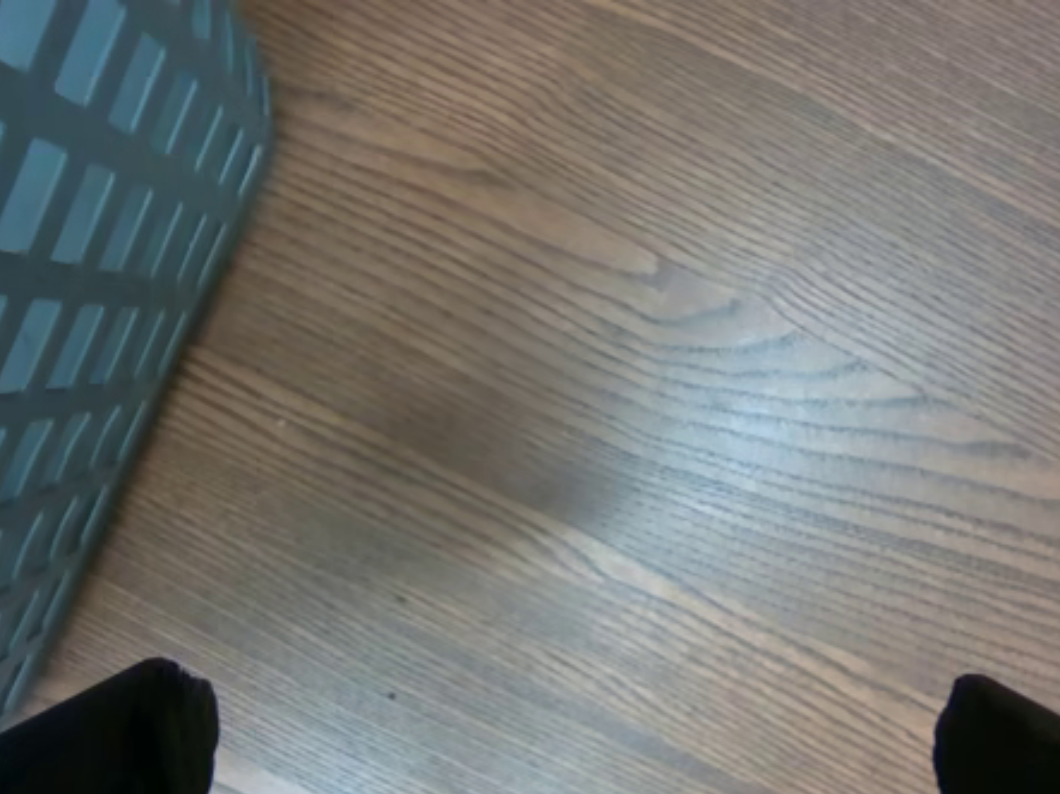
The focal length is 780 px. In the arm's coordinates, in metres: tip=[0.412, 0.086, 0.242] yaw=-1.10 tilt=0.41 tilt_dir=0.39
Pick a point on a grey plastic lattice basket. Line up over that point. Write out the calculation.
Grey plastic lattice basket: at (32, 133)
Spot straight below the gripper: (543, 481)
Offset right in the image ~ -0.112 m
Offset up in the image ~ 0.094 m
Image right, in the arm's axes = (cos(yaw), sin(yaw)) = (cos(-1.10), sin(-1.10)) = (0.454, -0.891)
Image up, in the arm's axes = (-sin(yaw), cos(yaw)) = (0.891, 0.454)
Move = offset right * image right + offset up * image up = -0.112 * (0.454, -0.891) + 0.094 * (0.891, 0.454) = (0.033, 0.142) m
Target = tip + move = (0.412, 0.086) + (0.033, 0.142) = (0.445, 0.228) m
Length of the move = sqrt(0.033**2 + 0.142**2) = 0.146 m
Lined up to begin with (within 0.02 m)? 0.146 >= 0.02, so no
